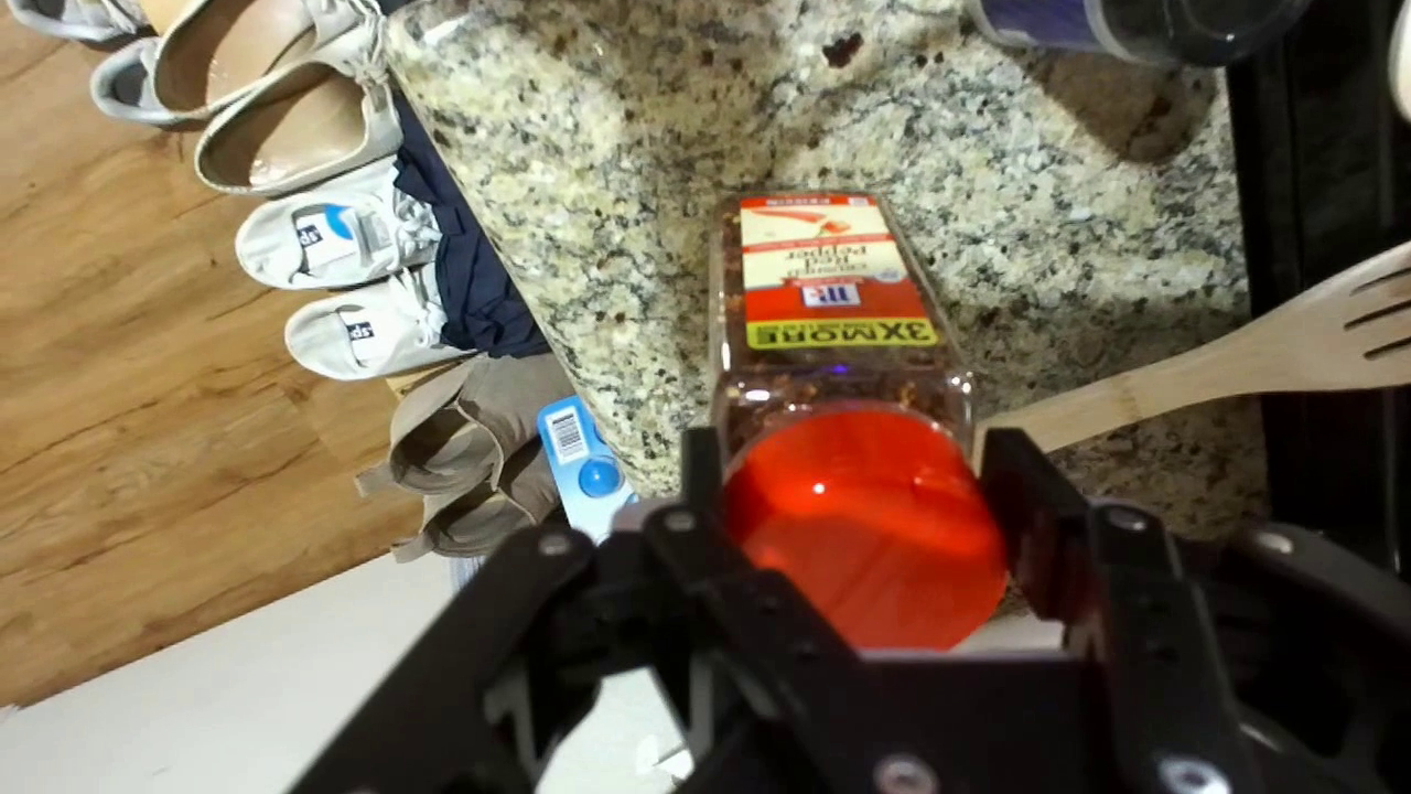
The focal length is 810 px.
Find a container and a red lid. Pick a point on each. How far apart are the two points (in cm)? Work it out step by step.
Container: pixel (840, 400), depth ≈ 17.4 cm
Red lid: pixel (854, 503), depth ≈ 14.8 cm
Difference across the image ≈ 1.9 cm
Depth difference = 17.4 - 14.8 = 2.6 cm
Distance = √(difference across the image² + depth difference²) = √(1.9² + 2.6²) = 3.2 cm
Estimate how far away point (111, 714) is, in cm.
127.9
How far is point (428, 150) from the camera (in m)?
0.618
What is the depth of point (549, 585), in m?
0.107
